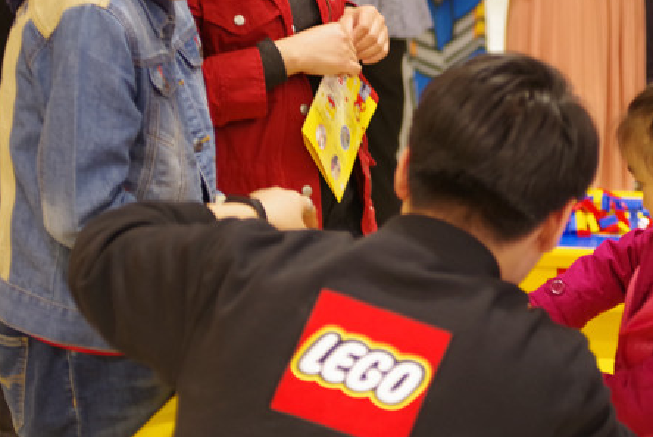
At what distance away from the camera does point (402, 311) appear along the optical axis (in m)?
1.48

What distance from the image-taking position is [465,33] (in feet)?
17.6

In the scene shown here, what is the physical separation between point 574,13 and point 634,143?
2.29 metres

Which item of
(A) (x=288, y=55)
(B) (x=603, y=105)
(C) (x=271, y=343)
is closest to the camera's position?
(C) (x=271, y=343)

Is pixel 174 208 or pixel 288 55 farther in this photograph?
pixel 288 55

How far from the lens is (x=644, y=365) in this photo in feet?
6.68

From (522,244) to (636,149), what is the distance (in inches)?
22.9

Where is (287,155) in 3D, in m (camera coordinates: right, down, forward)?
(-0.07, -0.11, 2.54)

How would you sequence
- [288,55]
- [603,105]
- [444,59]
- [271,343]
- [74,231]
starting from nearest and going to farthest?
1. [271,343]
2. [74,231]
3. [288,55]
4. [603,105]
5. [444,59]

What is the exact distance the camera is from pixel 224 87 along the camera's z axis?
2414 mm

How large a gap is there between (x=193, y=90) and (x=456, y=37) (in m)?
3.31

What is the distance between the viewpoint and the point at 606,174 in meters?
4.45

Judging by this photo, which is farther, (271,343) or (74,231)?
(74,231)

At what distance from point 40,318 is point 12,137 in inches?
10.0

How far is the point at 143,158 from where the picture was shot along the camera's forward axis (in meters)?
2.05

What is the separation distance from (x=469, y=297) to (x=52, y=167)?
2.25ft

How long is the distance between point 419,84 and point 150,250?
396 cm

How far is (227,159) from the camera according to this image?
8.34 feet

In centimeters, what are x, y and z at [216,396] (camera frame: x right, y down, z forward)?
(-11, 18, 153)

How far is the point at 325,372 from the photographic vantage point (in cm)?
148

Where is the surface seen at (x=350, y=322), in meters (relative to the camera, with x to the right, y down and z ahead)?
(0.02, 0.10, 1.49)

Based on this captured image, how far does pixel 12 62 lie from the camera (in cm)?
206

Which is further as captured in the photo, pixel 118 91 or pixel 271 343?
pixel 118 91
